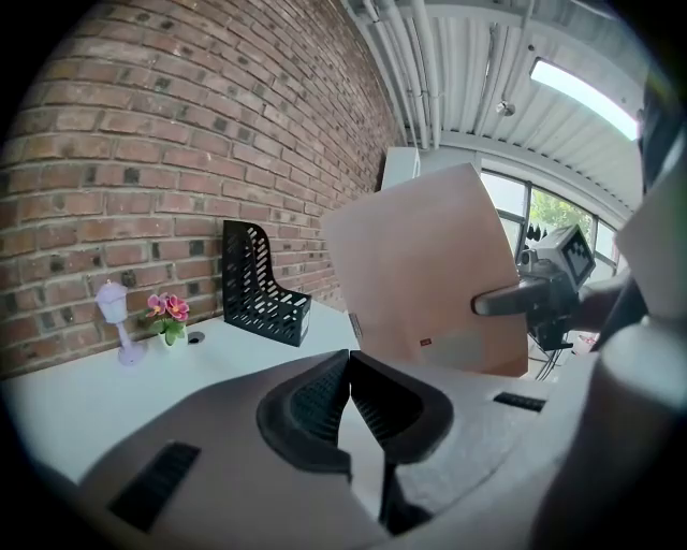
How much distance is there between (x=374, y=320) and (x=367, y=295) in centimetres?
3.4

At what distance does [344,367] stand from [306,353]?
1.190 ft

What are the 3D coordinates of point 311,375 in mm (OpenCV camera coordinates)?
(-16, 47, 67)

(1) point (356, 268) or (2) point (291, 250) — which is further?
(2) point (291, 250)

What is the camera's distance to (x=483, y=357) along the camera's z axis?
0.163 metres

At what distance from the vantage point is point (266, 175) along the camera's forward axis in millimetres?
475

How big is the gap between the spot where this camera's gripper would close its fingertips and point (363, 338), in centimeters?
10.7

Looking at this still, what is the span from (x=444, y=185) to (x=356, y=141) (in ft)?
3.315

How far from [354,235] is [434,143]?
251.8cm

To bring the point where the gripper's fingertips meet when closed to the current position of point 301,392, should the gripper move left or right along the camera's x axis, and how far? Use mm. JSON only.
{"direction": "left", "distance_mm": 26}

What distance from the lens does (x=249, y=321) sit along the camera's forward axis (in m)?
0.414

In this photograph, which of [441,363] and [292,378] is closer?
[292,378]

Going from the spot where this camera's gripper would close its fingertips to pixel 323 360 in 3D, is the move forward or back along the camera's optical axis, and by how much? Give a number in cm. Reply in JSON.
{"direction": "back", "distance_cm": 2.5}

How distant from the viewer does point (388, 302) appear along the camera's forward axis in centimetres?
20.0

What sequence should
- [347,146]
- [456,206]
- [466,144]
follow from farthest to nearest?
[466,144]
[347,146]
[456,206]

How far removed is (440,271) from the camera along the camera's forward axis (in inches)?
7.16

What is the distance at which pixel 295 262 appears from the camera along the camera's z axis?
2.420ft

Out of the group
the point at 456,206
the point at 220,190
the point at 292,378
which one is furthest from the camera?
the point at 220,190

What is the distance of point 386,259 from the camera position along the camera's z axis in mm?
199

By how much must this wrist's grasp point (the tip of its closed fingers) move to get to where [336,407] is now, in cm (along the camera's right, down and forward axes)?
(-1.3, 2.7, -2.9)

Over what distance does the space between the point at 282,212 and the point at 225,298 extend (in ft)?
1.236

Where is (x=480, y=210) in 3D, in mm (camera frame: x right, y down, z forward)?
(173, -82, 165)

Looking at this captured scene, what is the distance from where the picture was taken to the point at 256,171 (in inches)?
17.14

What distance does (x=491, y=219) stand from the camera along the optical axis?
0.530 ft

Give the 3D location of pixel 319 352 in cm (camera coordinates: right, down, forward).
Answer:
(-7.2, 21.8, 41.6)

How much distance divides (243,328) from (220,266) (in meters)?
0.201

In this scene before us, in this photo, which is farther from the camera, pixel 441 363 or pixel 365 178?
pixel 365 178
